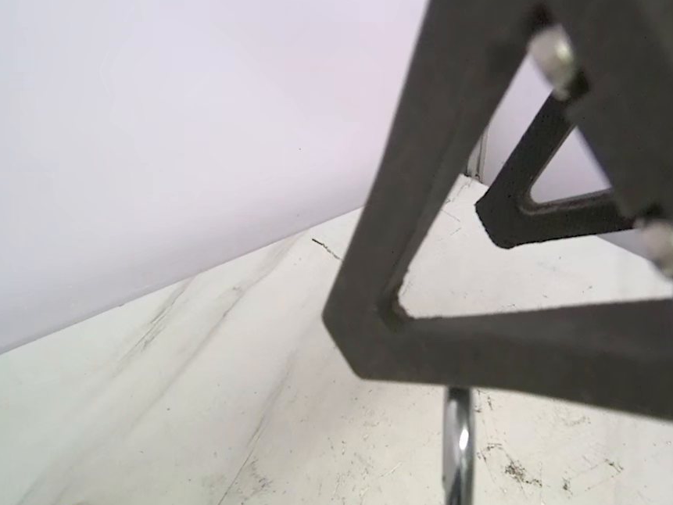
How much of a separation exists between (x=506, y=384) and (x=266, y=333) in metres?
0.440

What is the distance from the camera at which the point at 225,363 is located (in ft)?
1.554

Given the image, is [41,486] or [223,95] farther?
[223,95]

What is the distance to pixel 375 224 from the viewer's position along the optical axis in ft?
0.276

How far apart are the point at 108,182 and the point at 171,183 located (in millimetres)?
59

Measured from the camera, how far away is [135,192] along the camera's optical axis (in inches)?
21.41

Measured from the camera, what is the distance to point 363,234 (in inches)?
3.41

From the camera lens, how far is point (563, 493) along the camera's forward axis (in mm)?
345

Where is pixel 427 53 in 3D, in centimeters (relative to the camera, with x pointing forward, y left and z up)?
(6.5, -1.1, 2.2)

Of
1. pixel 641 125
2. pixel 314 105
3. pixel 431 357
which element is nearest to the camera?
pixel 641 125

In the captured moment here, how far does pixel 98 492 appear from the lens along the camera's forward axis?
372 mm

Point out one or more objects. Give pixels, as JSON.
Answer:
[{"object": "polished round shackle", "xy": [459, 487]}]

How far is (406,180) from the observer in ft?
0.248

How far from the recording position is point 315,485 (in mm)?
365

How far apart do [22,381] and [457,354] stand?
1.582 feet

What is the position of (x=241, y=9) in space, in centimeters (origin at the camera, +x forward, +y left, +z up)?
(54.6, 8.7, 21.4)

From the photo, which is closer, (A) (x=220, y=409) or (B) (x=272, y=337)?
(A) (x=220, y=409)

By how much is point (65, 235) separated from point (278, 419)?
10.27 inches
